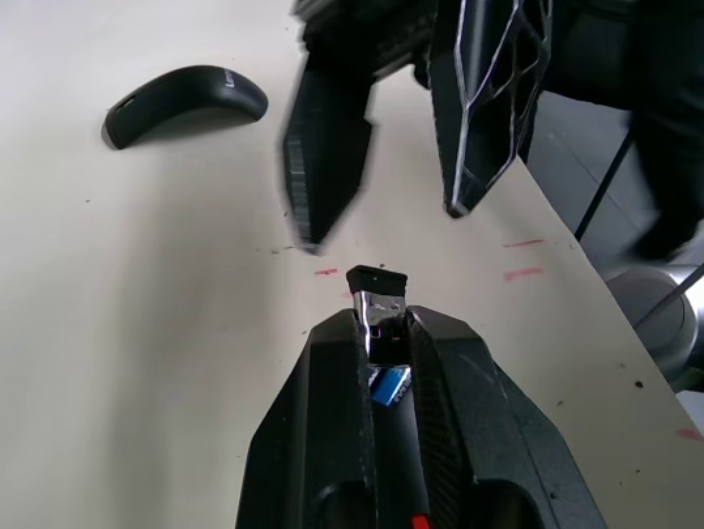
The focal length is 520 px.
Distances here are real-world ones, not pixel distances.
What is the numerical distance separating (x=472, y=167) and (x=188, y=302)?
0.632ft

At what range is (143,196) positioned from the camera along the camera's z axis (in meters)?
0.311

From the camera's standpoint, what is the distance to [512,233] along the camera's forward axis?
27.9 cm

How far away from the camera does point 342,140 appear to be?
0.151 meters

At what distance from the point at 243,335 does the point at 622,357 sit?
169mm

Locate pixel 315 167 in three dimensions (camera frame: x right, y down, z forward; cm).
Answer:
(-1.0, -2.6, 14.0)

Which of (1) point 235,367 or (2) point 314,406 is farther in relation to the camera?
(1) point 235,367

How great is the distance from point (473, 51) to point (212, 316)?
18.7cm

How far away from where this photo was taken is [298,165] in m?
0.138

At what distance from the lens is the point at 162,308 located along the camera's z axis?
0.251 m

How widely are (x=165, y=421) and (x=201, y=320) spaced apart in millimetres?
52

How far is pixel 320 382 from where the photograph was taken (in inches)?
2.80

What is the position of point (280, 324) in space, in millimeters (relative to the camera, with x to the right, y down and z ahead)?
(-34, 29, 243)

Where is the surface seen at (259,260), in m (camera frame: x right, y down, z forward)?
(-0.049, -0.002, 0.271)

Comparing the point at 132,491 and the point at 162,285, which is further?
the point at 162,285

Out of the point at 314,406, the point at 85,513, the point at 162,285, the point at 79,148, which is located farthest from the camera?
the point at 79,148

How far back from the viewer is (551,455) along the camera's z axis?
64mm

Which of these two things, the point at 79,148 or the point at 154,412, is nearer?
the point at 154,412

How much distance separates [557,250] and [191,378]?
192 mm

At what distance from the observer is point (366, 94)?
0.538ft

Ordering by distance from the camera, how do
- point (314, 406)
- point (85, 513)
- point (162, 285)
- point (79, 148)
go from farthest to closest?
point (79, 148), point (162, 285), point (85, 513), point (314, 406)

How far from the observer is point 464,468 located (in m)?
0.062

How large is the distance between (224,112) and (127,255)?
0.141 m
